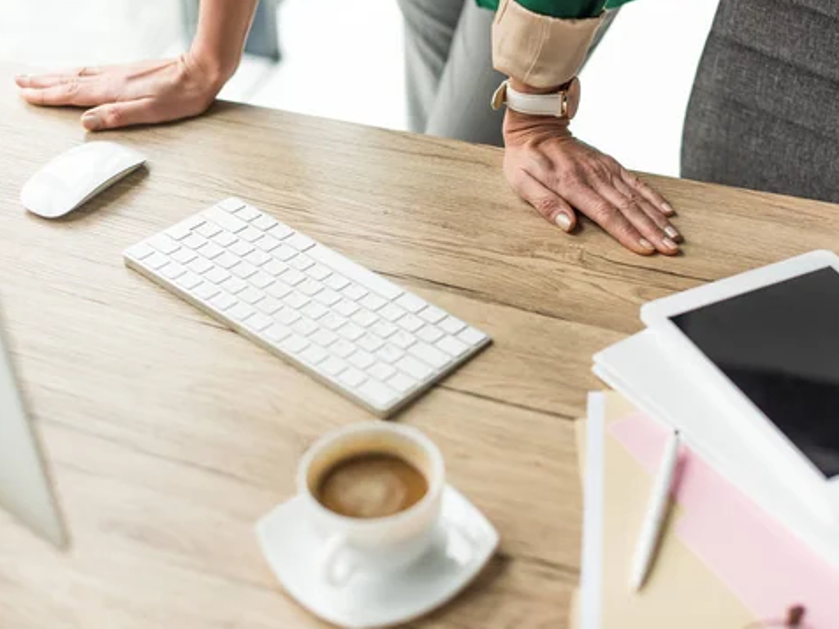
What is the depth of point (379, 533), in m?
0.658
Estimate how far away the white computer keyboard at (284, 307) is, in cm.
89.0
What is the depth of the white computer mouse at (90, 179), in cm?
100.9
